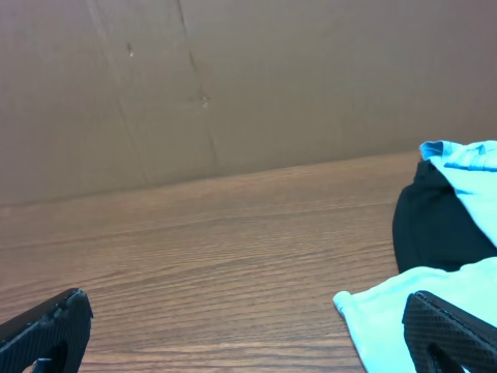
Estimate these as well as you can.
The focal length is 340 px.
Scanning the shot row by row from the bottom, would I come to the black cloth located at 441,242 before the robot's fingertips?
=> No.
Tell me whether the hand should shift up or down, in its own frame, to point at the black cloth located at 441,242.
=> Go down.
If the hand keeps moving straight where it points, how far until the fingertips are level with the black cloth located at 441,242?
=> 23.6 centimetres forward.
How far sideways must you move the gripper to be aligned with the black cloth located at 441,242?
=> My estimate is 21.2 centimetres to the right.
